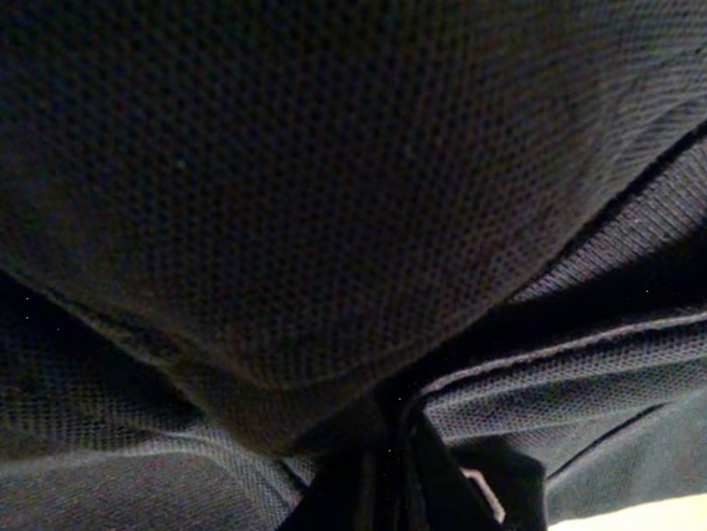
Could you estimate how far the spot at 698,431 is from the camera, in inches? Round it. 5 inches
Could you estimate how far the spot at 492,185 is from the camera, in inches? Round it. 2 inches
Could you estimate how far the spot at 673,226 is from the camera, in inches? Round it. 3 inches
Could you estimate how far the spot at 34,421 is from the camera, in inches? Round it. 3 inches
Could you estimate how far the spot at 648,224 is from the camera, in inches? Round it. 3 inches
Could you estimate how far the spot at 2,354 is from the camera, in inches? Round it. 3 inches
